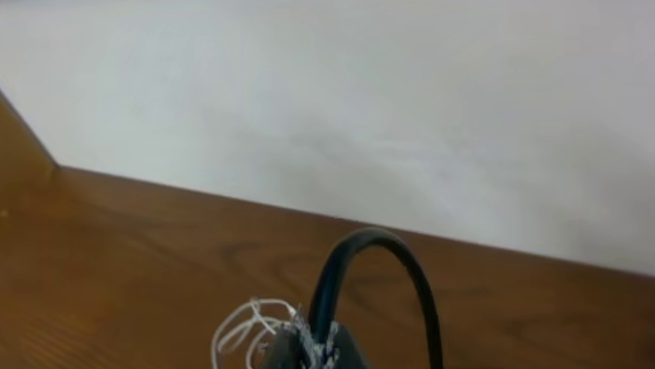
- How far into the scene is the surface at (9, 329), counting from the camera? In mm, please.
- 709 mm
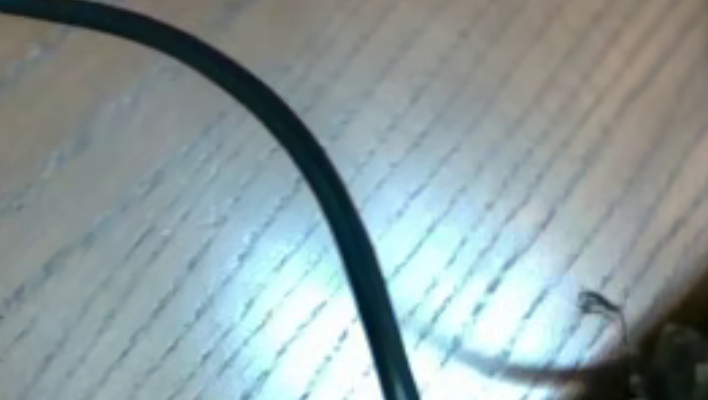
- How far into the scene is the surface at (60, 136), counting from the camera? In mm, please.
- 167 mm
